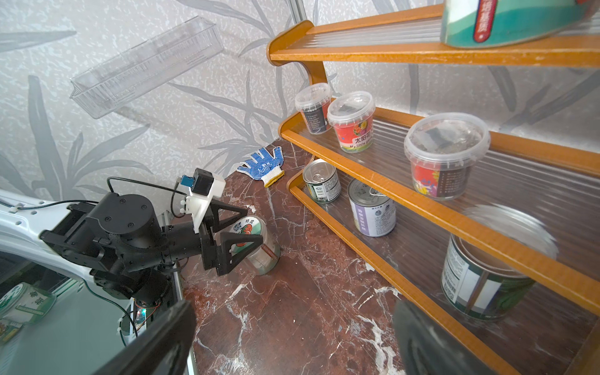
how far till the fingertips are even with the tall can at 261,259
(Unit: millimetres) Roughly is fine.

Approx. 246 millimetres.

The tall can at 261,259 sideways from the fingers: how far? (Unit: millimetres) Roughly is fine.

Approximately 65 millimetres left.

